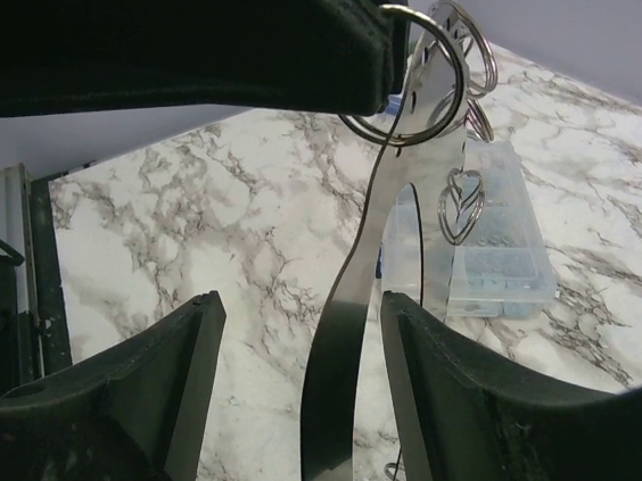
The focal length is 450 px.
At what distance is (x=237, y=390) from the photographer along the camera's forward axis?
35.2 cm

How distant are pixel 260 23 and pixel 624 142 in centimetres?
59.4

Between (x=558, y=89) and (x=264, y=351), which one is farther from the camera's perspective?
(x=558, y=89)

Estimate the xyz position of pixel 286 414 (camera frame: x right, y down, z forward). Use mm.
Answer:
(-26, 132, 335)

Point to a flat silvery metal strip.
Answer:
(355,346)

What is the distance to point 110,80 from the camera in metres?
0.07

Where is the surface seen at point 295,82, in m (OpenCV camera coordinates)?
(-0.004, -0.024, 0.068)

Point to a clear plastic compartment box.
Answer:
[495,243]

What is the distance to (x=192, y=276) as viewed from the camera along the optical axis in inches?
17.33

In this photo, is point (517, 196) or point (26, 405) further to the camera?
point (517, 196)

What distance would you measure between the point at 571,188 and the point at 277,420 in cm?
38.6

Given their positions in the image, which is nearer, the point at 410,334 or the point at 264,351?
the point at 410,334

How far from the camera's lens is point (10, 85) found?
7.5 centimetres

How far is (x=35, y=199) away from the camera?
22.11 inches

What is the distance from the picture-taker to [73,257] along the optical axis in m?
0.47

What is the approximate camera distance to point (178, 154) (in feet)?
1.94

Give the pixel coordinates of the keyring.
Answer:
(460, 79)

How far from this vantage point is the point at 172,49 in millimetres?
69

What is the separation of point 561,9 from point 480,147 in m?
0.30

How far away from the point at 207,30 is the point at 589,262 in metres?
0.43
